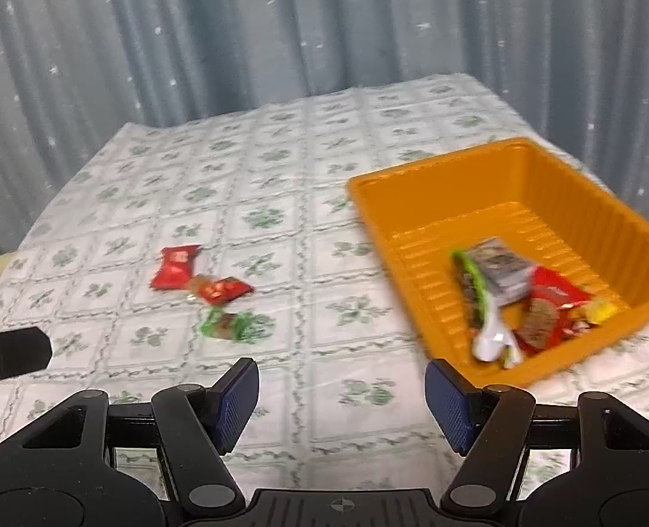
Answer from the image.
(1) Along the viewing direction, how far away is the spot at (423,81)?
Solution: The distance between the lens and the spot at (423,81) is 83.6 cm.
(2) Estimate the camera's range to the spot at (507,173).
Solution: The picture puts the spot at (507,173) at a depth of 45.3 cm.
(3) How far would I have to move to get from the spot at (423,81) to the spot at (638,256) in a straight line?
Solution: Between the spot at (423,81) and the spot at (638,256), the distance is 65.1 cm.
(4) Figure out whether the spot at (545,270) or the spot at (118,326) is nearer the camera.
Solution: Out of the spot at (118,326) and the spot at (545,270), closest to the camera is the spot at (545,270).
(5) How far into the scene is the spot at (541,178), counting from the camera?
Solution: Looking through the camera, the spot at (541,178) is about 41.9 cm away.
(6) I'd like to know the distance between the spot at (173,38) and the spot at (545,270).
Solution: The estimated distance from the spot at (545,270) to the spot at (173,38) is 88.6 cm.
(7) How far back from the lens is the spot at (173,38)?
Solution: From where the picture was taken, the spot at (173,38) is about 84.5 cm away.
